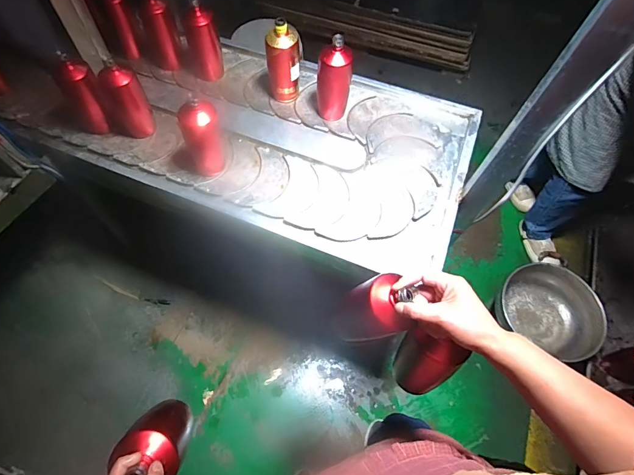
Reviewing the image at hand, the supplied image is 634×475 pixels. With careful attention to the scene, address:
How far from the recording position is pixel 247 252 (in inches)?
56.99

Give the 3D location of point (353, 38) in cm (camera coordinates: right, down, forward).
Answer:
(19.8, -111.2, 208.6)

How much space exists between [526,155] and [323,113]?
48.2cm

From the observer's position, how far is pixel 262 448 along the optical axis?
1.25 metres

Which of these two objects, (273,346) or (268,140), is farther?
(273,346)

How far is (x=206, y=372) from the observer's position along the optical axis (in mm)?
1336

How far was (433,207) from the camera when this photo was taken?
86.3 centimetres

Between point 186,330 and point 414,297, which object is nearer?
point 414,297

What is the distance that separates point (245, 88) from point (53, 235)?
3.348ft

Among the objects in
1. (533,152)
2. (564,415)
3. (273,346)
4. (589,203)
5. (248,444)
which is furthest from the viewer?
(589,203)

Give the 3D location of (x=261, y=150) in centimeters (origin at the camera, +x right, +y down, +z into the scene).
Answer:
(-14.3, -22.0, 93.2)

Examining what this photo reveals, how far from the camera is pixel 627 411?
1.268 feet

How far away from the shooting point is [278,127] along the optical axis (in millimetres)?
953

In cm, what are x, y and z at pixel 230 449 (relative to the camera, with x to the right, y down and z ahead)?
(-28.7, 69.5, 123.4)

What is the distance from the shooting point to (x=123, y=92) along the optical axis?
0.82m

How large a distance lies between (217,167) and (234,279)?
674mm

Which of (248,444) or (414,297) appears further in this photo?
(248,444)

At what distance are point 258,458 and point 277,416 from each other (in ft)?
0.45

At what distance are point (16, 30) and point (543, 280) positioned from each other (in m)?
1.87

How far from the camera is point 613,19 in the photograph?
481 mm

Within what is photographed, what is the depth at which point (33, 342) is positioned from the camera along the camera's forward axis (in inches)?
55.21

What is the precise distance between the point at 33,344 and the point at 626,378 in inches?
81.91

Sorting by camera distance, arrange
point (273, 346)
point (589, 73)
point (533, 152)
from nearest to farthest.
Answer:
point (589, 73) < point (533, 152) < point (273, 346)
